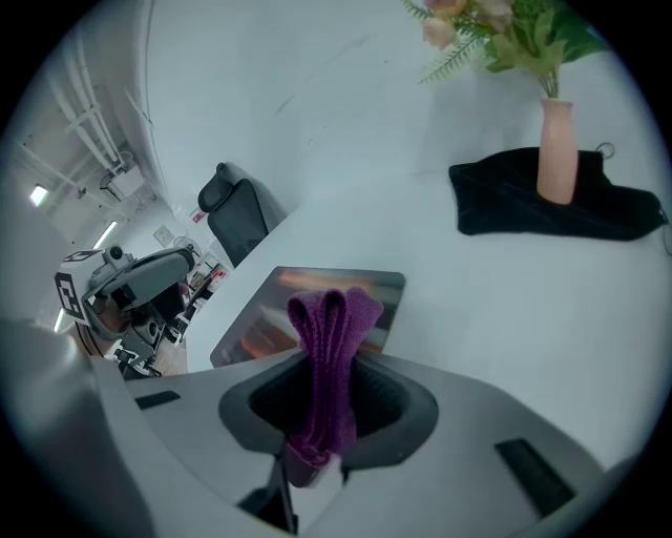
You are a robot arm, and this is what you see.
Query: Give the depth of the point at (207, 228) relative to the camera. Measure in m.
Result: Around 1.207 m.
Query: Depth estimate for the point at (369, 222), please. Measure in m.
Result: Around 0.264 m.
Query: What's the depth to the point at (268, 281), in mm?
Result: Around 278 mm.
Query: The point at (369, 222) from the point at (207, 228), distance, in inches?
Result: Around 62.0 in.
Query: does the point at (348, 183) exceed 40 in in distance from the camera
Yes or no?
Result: No.
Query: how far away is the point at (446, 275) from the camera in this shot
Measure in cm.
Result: Around 13.5 cm.
